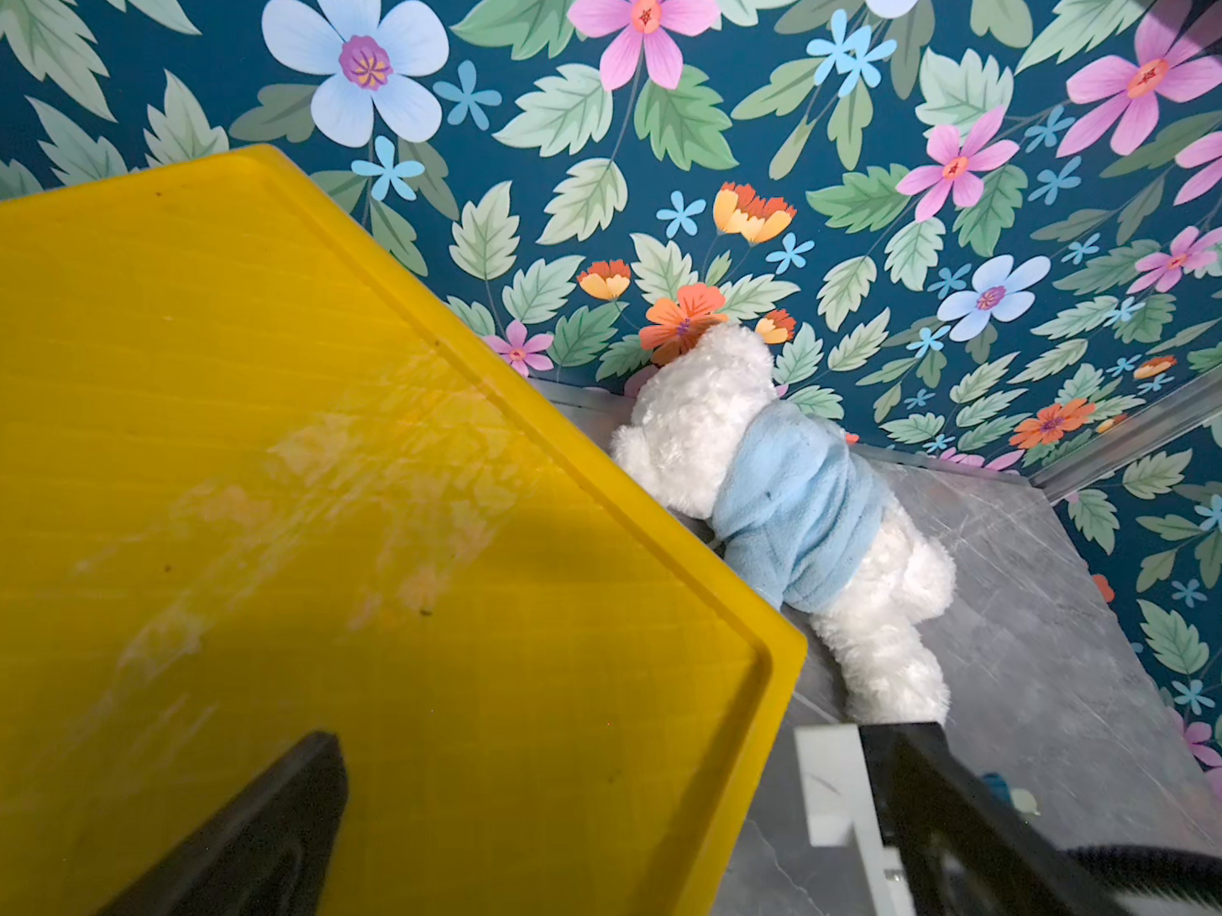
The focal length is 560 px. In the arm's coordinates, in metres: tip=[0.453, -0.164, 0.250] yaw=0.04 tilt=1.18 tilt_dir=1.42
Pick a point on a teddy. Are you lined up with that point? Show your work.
Teddy: pixel (717, 447)
Where the gripper would land if lowered straight down: (596, 774)
Offset right in the picture: about 0.137 m
Offset up in the picture: about 0.212 m
Picture right, in the arm's axes = (cos(yaw), sin(yaw)) = (cos(0.04), sin(0.04)) = (0.999, 0.040)
Picture up, in the arm's axes = (-sin(yaw), cos(yaw)) = (-0.040, 0.999)
Move = offset right * picture right + offset up * picture up = 0.137 * (0.999, 0.040) + 0.212 * (-0.040, 0.999) = (0.128, 0.217) m
Goal = tip + move = (0.453, -0.164) + (0.128, 0.217) = (0.581, 0.053) m
Distance to move = sqrt(0.128^2 + 0.217^2) = 0.252 m
Lined up (within 0.02 m)? 0.252 >= 0.02, so no
